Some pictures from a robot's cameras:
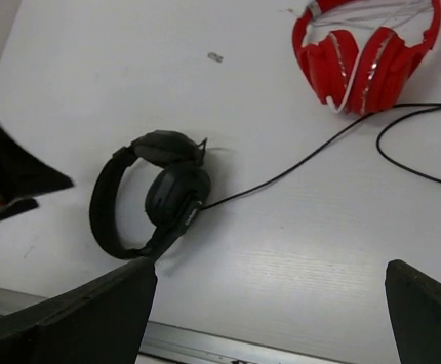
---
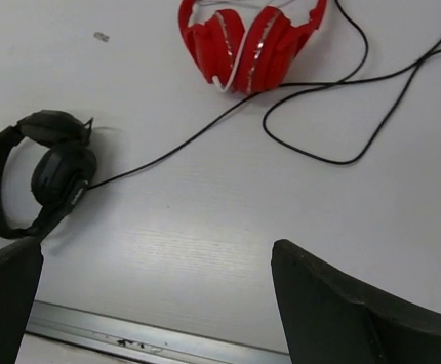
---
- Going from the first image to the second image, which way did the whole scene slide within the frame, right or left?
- Left
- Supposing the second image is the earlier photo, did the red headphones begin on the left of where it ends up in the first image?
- Yes
